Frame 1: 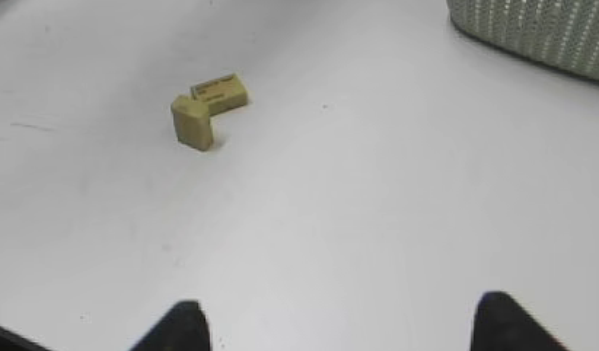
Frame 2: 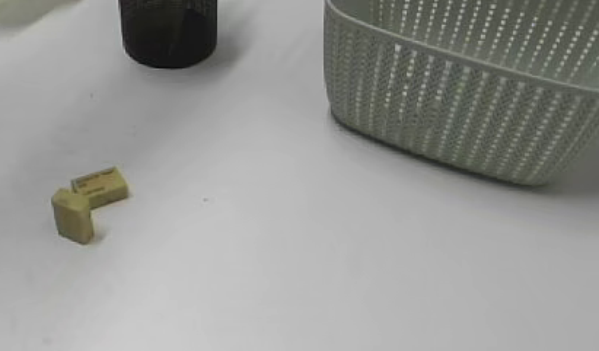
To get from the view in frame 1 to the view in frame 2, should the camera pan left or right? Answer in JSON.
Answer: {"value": "right"}
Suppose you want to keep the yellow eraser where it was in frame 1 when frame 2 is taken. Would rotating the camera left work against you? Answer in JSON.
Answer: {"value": "no"}
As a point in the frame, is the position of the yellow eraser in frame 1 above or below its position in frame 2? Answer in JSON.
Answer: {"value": "above"}
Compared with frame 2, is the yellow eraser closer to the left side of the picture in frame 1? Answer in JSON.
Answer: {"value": "no"}
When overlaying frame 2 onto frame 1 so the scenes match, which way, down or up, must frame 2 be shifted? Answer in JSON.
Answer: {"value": "up"}
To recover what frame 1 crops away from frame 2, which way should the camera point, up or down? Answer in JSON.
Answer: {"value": "up"}
